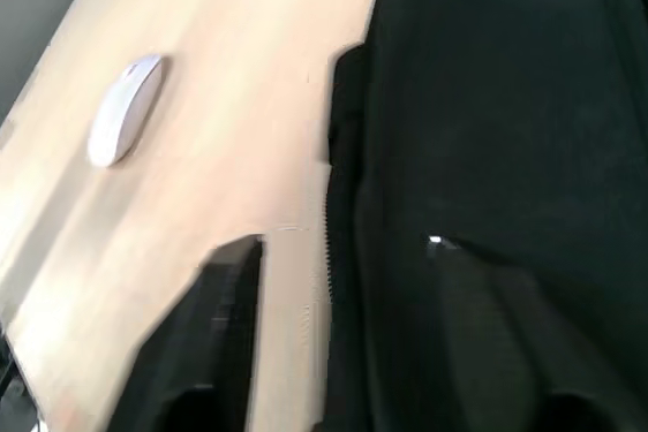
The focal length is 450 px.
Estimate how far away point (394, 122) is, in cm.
17.0
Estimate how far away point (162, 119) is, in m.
0.332
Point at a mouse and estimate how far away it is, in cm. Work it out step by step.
Position in the image: (126, 111)
Edges: (97, 167), (150, 55)
Size in pixels = √((150 - 97)² + (167 - 55)²) = 124 px
Real size ≈ 10.3 cm
Distance = focal length · real size / size in pixels = 450 · 10.3 / 124 = 37.4 cm
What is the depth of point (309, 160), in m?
0.222
